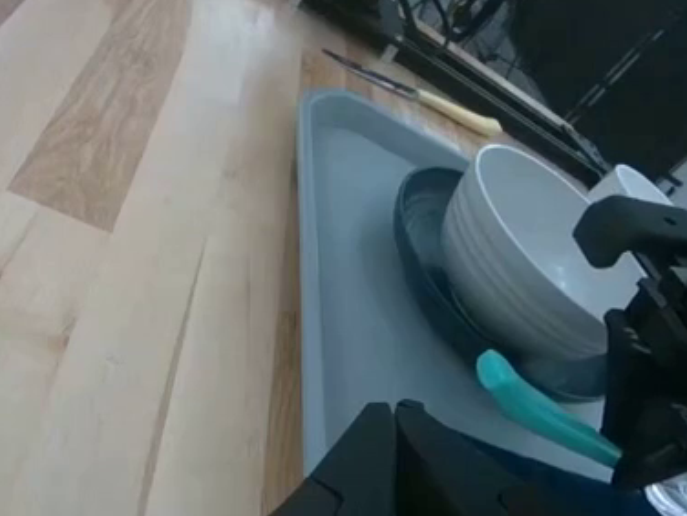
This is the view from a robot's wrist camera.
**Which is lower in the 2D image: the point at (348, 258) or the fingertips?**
the fingertips

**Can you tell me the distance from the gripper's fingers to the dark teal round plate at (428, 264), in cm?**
27.5 centimetres

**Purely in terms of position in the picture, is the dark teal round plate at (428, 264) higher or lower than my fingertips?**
higher

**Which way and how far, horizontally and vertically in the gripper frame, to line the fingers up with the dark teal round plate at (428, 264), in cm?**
right by 4.8 centimetres, down by 4.3 centimetres

